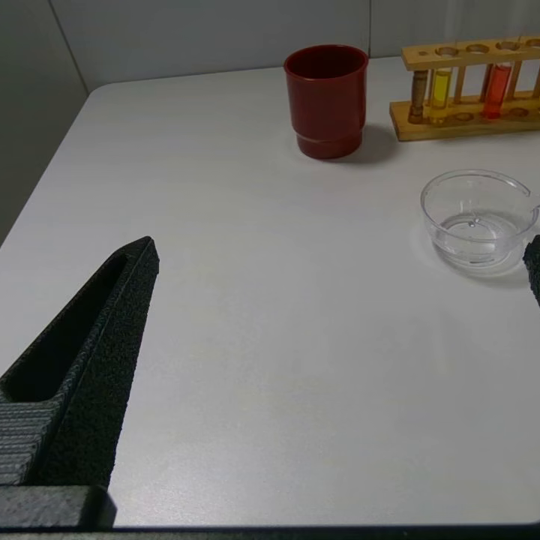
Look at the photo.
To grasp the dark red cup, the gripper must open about 2.9 in.
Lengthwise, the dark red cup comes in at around 4.5 in.
